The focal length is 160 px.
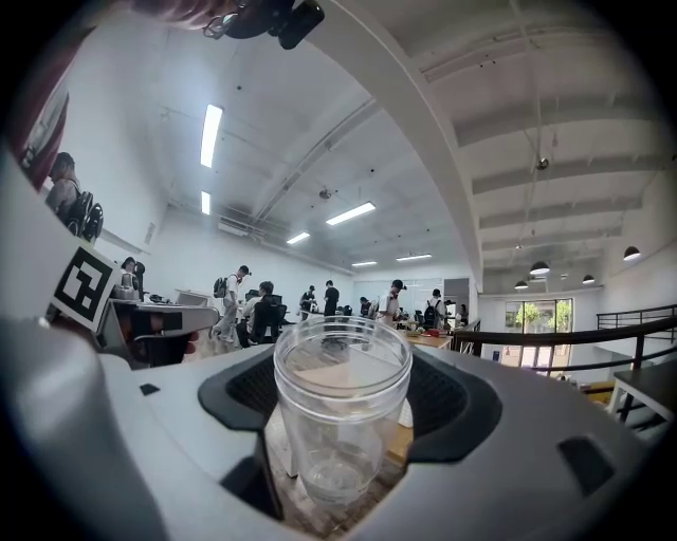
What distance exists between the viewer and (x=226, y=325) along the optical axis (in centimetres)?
288.9

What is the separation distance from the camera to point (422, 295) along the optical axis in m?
5.70

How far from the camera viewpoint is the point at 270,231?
5.34 m

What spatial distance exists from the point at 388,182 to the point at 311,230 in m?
3.73

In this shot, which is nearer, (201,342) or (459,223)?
(459,223)

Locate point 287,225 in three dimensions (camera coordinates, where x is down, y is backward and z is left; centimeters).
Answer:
(-163.9, -579.7, 209.3)

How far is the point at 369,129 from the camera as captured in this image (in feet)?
6.60

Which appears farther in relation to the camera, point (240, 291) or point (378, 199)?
point (240, 291)

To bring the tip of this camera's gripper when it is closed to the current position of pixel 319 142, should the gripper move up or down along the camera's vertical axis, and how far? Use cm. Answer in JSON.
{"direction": "up", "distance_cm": 202.1}

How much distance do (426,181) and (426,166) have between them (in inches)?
98.67

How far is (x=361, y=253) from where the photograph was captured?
7805 mm

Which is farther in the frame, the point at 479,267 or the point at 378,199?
the point at 378,199

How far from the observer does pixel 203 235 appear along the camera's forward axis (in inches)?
171.97

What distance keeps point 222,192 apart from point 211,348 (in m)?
3.88

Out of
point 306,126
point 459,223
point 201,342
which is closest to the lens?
point 459,223

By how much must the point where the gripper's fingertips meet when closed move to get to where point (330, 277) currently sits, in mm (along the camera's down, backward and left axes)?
(359, -7421, 549)

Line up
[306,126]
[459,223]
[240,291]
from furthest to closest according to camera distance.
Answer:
[240,291]
[306,126]
[459,223]

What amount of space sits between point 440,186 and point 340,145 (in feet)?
6.87

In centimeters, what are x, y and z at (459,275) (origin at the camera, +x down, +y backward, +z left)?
(23.2, -491.0, -411.8)

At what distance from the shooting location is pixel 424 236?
523.5 centimetres

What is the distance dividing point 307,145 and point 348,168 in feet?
3.18

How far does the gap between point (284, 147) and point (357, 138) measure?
126.5 cm

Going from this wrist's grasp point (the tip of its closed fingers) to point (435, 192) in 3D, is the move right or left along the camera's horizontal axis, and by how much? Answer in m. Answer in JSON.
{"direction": "right", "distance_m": 2.143}

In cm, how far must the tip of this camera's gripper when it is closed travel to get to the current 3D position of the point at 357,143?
310.5

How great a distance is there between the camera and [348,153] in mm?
2557

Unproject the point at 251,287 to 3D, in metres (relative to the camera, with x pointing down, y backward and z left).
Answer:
(0.695, -5.303, 3.281)

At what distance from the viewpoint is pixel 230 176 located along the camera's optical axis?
3.02m
